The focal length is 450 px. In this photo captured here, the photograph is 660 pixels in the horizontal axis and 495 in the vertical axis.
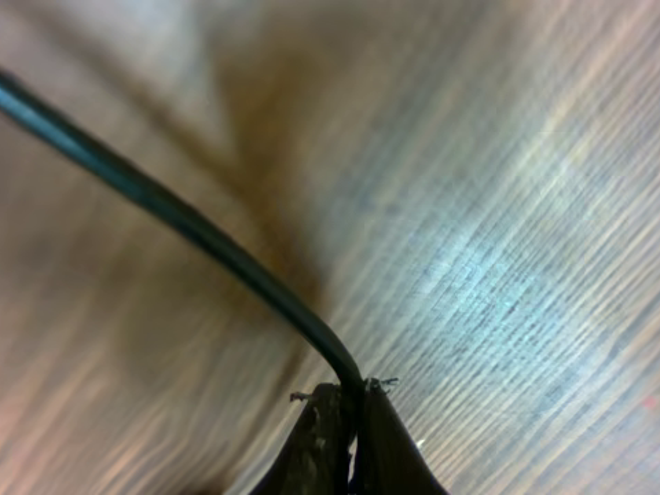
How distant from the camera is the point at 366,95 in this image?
8.7 cm

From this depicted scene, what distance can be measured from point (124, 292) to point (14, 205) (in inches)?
1.06

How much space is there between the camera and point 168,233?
0.097m

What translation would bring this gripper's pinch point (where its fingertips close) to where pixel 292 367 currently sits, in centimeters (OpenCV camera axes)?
(-1.6, -0.4, 1.9)

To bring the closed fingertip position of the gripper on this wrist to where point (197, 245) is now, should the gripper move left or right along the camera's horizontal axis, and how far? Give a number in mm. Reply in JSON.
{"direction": "left", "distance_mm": 35}

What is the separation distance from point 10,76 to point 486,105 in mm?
89

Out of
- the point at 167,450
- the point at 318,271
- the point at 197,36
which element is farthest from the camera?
the point at 167,450

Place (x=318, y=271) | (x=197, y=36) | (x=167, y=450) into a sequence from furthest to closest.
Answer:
(x=167, y=450) → (x=318, y=271) → (x=197, y=36)

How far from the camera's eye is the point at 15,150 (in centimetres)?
8.8

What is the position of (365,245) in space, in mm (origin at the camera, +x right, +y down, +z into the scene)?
(8, -1, 101)

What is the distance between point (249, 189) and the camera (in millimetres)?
94

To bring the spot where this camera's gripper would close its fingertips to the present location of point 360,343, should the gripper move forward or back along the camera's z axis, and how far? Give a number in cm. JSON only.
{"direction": "forward", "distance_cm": 1.8}

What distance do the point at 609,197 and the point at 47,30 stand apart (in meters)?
0.119

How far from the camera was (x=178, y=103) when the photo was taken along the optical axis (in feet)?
0.282

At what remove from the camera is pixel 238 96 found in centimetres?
8.6

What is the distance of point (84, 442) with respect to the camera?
4.73 inches

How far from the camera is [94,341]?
10.7 centimetres

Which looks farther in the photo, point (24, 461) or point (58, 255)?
point (24, 461)

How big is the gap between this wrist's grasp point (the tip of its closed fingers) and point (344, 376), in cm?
1.4

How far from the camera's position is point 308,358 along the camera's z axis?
0.371 ft

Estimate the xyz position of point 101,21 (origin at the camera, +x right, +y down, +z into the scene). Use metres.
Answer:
(-0.040, -0.039, 0.080)

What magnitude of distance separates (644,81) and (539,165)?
2.7 cm

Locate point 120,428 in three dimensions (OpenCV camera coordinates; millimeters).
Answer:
(-54, 47, 119)

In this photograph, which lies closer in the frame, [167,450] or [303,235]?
[303,235]

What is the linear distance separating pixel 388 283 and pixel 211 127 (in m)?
0.052

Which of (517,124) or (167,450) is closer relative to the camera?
(517,124)

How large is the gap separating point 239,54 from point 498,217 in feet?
0.212
